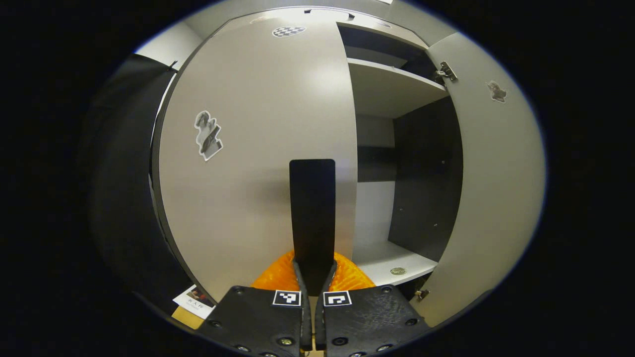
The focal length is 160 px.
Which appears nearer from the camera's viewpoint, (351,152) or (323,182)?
(323,182)

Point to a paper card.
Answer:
(193, 300)

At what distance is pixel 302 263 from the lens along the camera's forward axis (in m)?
0.108

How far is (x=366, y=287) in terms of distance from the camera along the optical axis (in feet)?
0.242

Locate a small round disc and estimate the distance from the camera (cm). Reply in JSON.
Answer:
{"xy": [397, 271], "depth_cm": 26.8}

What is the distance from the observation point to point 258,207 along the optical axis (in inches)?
6.27

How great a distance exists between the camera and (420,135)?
319 millimetres

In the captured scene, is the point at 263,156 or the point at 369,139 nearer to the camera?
the point at 263,156

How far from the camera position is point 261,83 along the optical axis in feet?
0.475

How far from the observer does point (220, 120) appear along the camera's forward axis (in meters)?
0.144

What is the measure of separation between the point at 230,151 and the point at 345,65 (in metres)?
0.187

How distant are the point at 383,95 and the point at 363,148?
199 millimetres

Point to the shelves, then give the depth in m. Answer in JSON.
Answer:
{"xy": [387, 89], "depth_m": 0.259}

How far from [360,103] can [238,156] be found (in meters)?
0.342

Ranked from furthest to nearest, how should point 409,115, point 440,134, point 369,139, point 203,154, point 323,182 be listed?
1. point 369,139
2. point 409,115
3. point 440,134
4. point 203,154
5. point 323,182

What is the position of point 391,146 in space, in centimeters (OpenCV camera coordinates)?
(24.3, -12.6, 45.7)

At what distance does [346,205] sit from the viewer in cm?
16.6

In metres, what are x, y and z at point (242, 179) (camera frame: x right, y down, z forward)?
(-0.077, -0.002, 0.154)

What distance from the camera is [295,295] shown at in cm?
6.0

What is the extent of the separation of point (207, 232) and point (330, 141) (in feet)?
0.637
